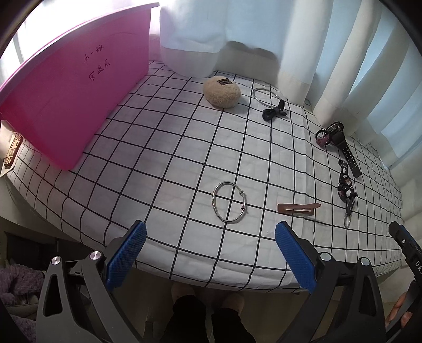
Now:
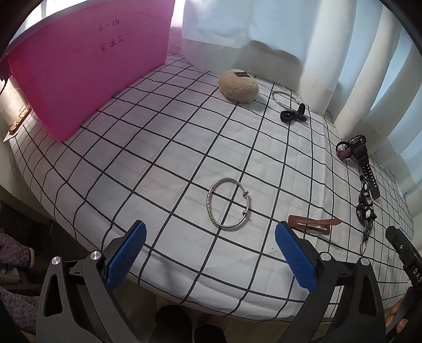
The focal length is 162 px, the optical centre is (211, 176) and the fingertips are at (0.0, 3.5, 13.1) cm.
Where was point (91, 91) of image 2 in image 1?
[87, 118]
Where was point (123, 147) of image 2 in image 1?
[132, 168]
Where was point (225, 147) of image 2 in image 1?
[219, 154]
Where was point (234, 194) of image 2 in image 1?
[233, 194]
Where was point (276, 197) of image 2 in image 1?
[266, 191]
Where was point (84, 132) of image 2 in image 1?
[89, 158]
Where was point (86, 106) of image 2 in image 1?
[86, 133]
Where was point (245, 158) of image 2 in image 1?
[237, 162]
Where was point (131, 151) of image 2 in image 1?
[140, 171]
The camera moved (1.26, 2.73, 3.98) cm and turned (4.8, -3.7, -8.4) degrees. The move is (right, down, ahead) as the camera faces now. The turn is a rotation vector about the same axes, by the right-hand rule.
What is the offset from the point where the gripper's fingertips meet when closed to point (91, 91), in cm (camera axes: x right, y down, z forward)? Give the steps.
In image 1: (87, 118)
Lens distortion: too large to triangulate
Estimated depth ≈ 16.7 cm
Right of the camera ≈ -17.9 cm
Down from the camera ≈ -12.7 cm
Offset = (right, down, depth) − fingertips = (-17.9, -12.7, 16.7) − (0.0, 3.5, 13.1) = (-17.9, -16.2, 3.6) cm
Would closing now pinch that exact spot? no
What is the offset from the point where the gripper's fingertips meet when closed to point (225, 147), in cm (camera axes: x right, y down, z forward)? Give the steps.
In image 1: (219, 154)
Lens distortion: small
Without the rotation = (219, 154) rotated by (-4.8, 3.7, 8.4) degrees = (232, 170)
Disparity in y = 170 − 147 = 23 px
Pixels from centre = 170 − 176 = -6 px
Depth = (focal length × move down − pixels from centre × move ahead) ÷ disparity = (162 × 2.73 − (-6) × 3.98) ÷ 23 = (442.26 − (-23.88)) ÷ 23 = 466.14 ÷ 23 = 20.3 cm
Right of the camera ≈ 1.9 cm
Down from the camera ≈ -3.7 cm
Offset = (right, down, depth) − fingertips = (1.9, -3.7, 20.3) − (0.0, 3.5, 13.1) = (1.9, -7.2, 7.2) cm
Would closing now pinch that exact spot? no
